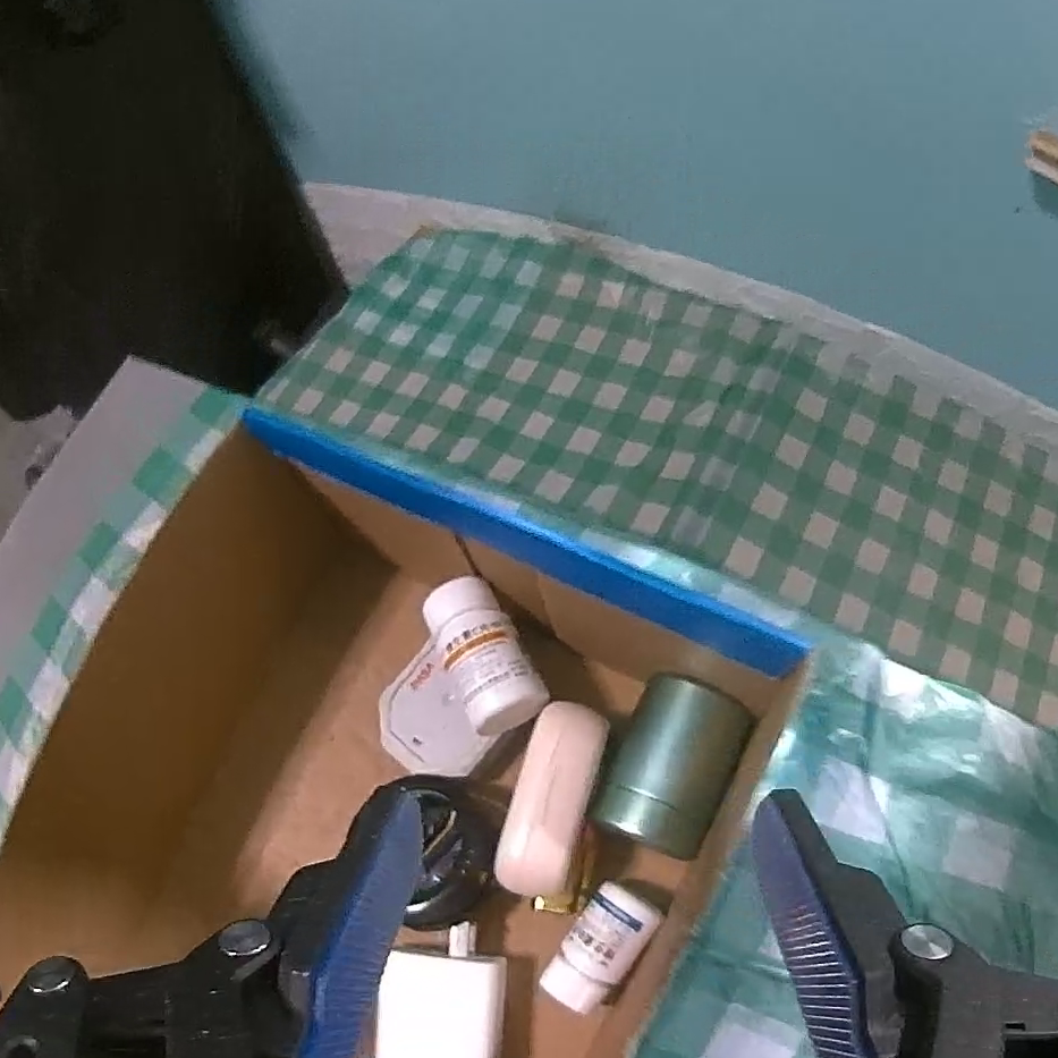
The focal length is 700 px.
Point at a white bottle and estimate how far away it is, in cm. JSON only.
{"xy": [485, 665], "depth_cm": 25.5}
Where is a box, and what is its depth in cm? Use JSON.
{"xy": [208, 756], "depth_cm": 29.3}
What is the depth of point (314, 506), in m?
0.300
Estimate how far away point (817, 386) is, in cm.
72.2
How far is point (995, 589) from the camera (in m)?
0.648
